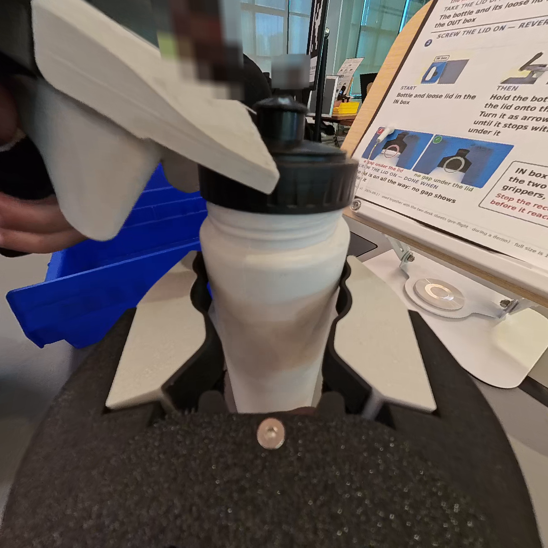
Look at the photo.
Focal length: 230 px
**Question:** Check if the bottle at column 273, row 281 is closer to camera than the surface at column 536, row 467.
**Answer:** Yes

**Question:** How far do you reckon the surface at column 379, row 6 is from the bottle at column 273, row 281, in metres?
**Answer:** Around 7.843 metres

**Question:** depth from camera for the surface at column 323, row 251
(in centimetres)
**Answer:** Around 9.0 centimetres

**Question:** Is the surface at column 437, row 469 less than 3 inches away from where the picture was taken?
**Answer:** Yes

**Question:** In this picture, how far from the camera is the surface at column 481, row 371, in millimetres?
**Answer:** Around 241 millimetres

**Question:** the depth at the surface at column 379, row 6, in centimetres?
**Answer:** Around 493.7 centimetres

